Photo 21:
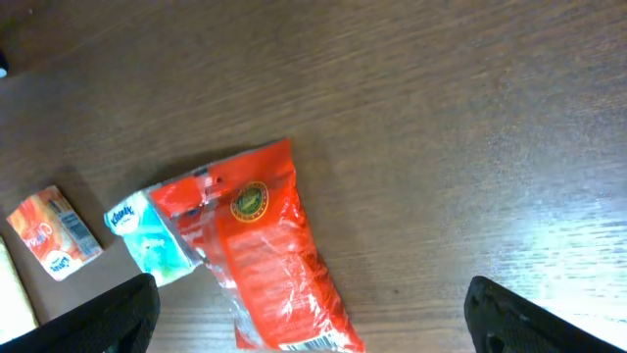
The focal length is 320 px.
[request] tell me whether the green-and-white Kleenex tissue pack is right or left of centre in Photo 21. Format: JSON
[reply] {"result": "left"}
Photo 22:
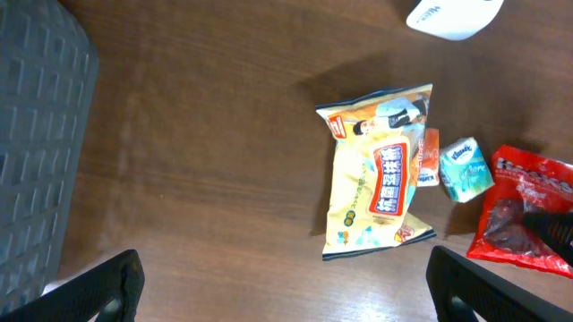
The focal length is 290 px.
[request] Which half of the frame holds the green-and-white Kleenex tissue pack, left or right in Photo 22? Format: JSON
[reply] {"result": "right"}
